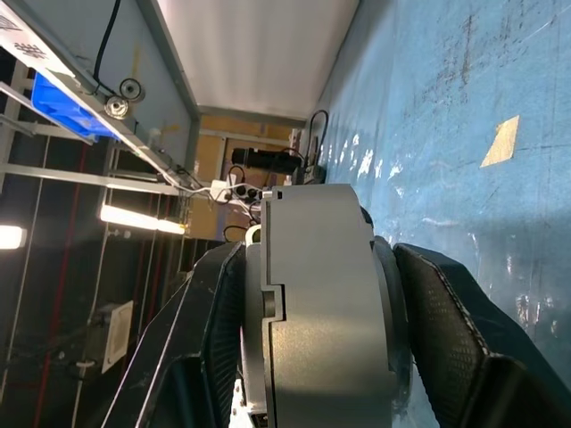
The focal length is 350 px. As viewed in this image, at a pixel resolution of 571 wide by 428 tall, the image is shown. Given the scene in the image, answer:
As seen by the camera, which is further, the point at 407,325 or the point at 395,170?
the point at 395,170

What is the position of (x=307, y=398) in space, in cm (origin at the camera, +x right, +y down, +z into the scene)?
(0.5, 3.7, 7.2)

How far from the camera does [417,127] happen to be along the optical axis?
1.033ft

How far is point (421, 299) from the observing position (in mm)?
81

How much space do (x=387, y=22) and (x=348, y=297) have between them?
0.51 metres

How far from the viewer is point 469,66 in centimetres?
24.2

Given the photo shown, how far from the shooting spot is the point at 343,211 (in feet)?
0.30

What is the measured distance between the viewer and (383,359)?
0.238 ft

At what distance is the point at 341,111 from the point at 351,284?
0.72 m

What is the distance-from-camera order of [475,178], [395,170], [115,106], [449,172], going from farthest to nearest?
[115,106]
[395,170]
[449,172]
[475,178]

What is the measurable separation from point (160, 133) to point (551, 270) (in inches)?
32.23

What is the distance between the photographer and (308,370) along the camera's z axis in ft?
0.24

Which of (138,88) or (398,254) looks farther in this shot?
(138,88)

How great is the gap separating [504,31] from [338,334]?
0.23 m

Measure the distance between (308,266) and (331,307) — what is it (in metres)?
0.01

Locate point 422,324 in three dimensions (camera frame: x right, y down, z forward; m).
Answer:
(0.032, 0.025, 0.080)

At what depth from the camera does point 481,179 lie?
20.4cm

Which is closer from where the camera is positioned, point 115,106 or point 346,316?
point 346,316

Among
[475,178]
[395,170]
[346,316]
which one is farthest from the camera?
[395,170]

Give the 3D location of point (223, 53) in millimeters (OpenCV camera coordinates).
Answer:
(-151, -428, 929)

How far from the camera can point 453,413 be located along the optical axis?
0.07 m

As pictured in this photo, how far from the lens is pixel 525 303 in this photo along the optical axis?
0.504 feet

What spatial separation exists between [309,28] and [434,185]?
2.264ft
